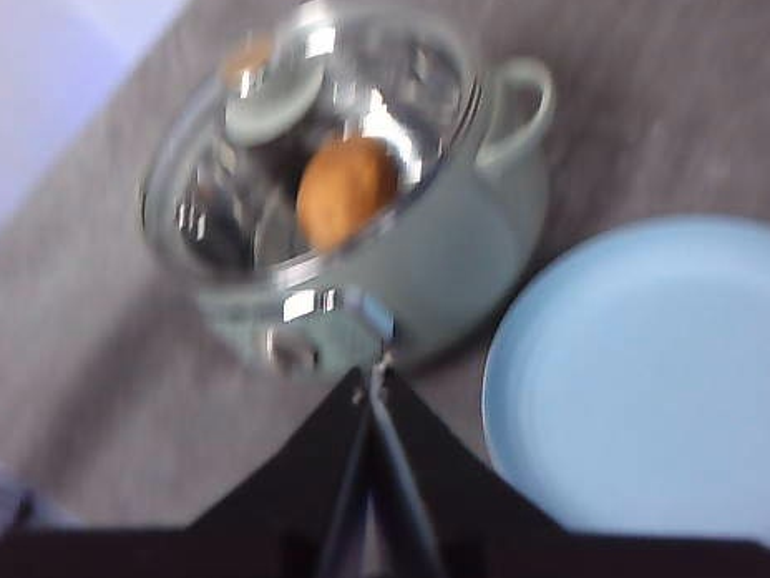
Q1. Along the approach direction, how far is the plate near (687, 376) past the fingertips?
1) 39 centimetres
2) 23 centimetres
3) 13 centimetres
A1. 2

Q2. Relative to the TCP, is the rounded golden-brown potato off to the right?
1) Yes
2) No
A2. 2

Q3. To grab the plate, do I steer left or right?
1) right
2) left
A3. 1

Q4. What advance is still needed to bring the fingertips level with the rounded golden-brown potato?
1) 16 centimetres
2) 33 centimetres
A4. 2

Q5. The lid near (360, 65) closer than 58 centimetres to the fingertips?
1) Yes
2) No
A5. 1

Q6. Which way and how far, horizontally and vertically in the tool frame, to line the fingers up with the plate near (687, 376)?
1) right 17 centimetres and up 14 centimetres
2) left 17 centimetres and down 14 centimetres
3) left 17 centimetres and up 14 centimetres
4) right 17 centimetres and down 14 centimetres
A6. 4

